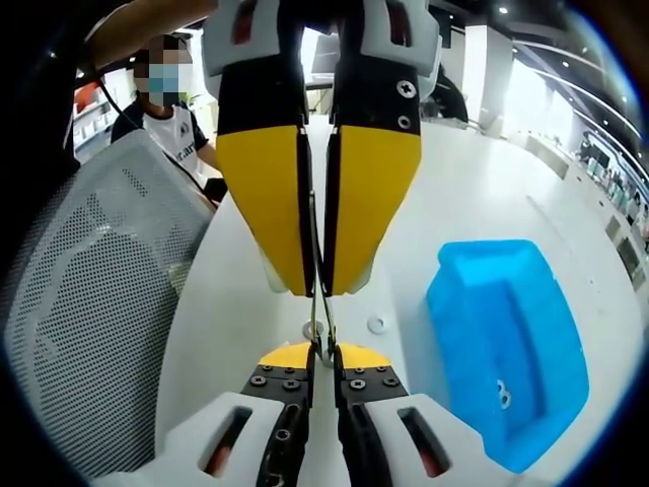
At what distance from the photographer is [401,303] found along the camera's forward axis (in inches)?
6.30

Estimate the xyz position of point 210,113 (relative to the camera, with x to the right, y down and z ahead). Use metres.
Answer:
(-1.948, -2.243, 2.661)

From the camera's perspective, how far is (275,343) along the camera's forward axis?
0.14m

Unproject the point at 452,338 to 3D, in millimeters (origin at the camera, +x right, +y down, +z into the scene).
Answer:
(83, 60, 115)

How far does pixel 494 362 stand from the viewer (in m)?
0.11

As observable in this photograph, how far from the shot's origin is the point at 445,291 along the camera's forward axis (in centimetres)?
12.7

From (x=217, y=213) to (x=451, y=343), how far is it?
281 millimetres

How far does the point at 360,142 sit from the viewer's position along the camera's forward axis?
4.4 centimetres

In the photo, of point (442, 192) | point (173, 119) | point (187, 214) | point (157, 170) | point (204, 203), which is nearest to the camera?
point (157, 170)

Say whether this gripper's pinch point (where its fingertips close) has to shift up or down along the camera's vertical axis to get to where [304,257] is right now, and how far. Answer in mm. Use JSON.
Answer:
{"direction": "up", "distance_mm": 59}

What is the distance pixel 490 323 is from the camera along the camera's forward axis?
0.446 feet

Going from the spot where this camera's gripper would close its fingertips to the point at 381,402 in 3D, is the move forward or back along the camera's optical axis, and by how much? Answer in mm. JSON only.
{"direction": "back", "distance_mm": 70}

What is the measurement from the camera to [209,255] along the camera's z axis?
0.650 feet

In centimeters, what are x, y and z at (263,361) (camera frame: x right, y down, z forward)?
(-2.8, 5.0, 8.1)

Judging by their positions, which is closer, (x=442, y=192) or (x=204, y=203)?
(x=204, y=203)

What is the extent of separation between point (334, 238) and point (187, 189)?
0.803ft

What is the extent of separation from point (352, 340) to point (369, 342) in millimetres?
12

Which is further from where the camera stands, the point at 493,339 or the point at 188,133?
the point at 188,133

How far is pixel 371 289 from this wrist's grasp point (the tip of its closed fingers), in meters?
0.06

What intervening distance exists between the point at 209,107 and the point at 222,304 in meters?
3.87

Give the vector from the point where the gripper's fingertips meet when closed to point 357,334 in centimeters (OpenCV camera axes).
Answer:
(1.8, 0.0, 1.9)

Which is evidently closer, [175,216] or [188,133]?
[175,216]

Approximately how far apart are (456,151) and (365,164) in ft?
1.69

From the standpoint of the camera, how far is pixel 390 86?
0.131ft

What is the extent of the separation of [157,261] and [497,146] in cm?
93.8

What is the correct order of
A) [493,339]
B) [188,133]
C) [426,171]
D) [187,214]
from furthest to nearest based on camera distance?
[188,133], [426,171], [187,214], [493,339]

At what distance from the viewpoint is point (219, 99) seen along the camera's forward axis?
0.04 metres
